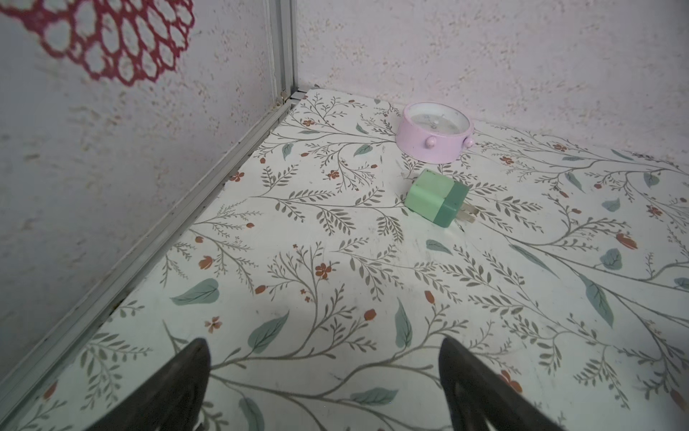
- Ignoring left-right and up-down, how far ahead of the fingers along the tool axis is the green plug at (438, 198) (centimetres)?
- Close to 13.4 centimetres.
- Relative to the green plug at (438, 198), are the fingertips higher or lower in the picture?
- The fingertips are lower in the picture.
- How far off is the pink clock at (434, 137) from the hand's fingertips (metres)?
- The pink clock at (434, 137) is 0.246 metres away.
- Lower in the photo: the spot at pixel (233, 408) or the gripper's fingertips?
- In the photo, the spot at pixel (233, 408) appears lower than the gripper's fingertips.
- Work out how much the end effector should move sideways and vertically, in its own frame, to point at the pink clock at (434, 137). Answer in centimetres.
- Move the gripper 11.9 centimetres right and 3.7 centimetres up.
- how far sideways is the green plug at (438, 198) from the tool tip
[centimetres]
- Approximately 9.8 centimetres right.
